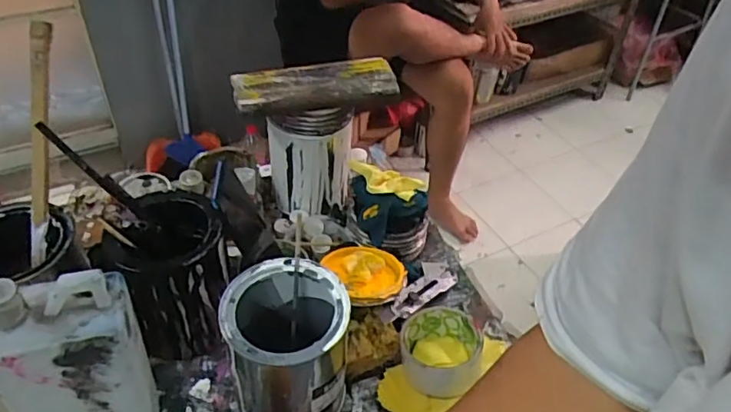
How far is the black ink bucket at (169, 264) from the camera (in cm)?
58.7
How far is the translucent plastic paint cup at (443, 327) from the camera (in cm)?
60.8
